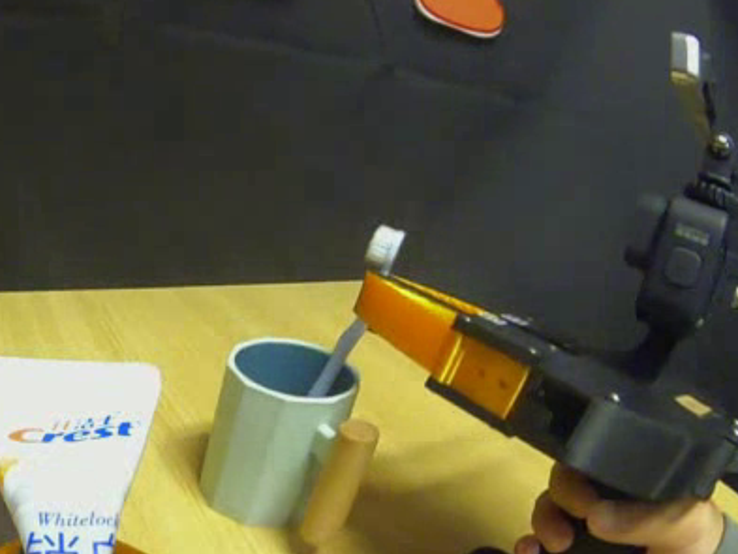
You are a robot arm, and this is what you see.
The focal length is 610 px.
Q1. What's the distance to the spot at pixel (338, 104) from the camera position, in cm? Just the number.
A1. 64.1

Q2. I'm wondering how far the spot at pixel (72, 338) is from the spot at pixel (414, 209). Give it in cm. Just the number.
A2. 48.5

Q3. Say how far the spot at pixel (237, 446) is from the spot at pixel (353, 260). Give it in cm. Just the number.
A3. 49.6

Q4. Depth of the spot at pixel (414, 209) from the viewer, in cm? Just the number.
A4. 78.6

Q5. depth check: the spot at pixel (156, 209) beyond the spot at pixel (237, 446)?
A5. yes

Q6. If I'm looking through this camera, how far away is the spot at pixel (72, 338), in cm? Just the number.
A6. 43.8

